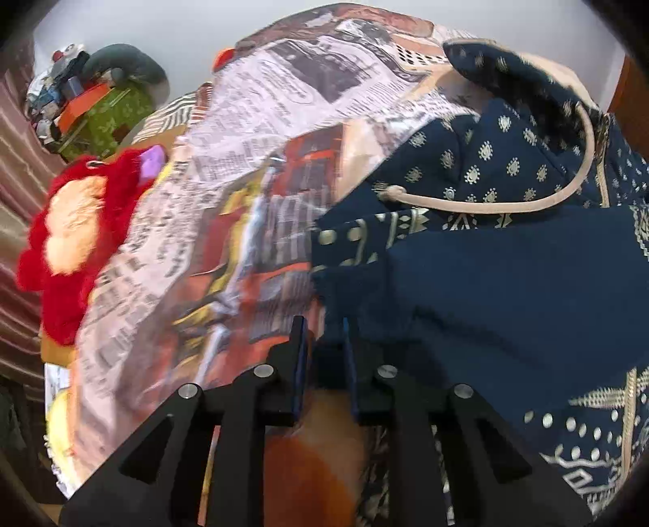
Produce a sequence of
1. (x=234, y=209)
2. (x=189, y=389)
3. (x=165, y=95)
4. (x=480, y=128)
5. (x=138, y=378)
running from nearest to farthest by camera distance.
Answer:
(x=189, y=389) < (x=138, y=378) < (x=480, y=128) < (x=234, y=209) < (x=165, y=95)

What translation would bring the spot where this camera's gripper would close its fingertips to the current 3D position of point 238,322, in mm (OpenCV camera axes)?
(-51, 1, 7)

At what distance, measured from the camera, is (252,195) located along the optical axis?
17.6 cm

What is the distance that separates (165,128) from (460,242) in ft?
2.314

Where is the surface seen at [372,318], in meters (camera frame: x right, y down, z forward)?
(0.024, 0.029, 0.123)

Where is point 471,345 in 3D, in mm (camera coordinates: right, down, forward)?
(72, 41, 102)

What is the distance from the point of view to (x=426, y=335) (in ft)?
0.364

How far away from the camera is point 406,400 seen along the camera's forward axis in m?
0.062

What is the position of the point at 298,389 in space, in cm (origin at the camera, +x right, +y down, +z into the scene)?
(-0.9, 4.1, 7.3)

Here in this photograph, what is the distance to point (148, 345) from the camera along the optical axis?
11.3 centimetres

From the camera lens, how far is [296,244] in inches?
6.29

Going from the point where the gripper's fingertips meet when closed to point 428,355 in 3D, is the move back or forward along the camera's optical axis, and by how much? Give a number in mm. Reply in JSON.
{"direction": "back", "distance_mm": 22}

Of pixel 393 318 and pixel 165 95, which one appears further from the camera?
pixel 165 95

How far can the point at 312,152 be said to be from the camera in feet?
0.582

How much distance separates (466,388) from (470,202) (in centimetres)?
10.4

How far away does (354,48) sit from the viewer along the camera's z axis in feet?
0.841

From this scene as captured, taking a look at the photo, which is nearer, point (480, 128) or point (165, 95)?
point (480, 128)

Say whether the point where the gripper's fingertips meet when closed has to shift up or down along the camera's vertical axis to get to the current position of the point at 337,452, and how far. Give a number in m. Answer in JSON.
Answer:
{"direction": "down", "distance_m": 0.079}

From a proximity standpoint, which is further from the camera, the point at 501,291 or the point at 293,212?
the point at 293,212

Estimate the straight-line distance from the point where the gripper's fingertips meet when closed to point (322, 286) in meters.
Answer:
0.023

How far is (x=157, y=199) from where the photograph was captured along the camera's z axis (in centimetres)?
18.4

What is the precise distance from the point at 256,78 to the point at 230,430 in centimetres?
36.7

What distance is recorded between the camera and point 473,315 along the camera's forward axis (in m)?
0.103

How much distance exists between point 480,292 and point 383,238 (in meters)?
0.062

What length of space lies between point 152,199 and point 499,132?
281 mm

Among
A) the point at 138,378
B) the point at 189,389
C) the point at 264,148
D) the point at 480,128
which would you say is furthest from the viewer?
the point at 264,148

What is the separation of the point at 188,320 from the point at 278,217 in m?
0.090
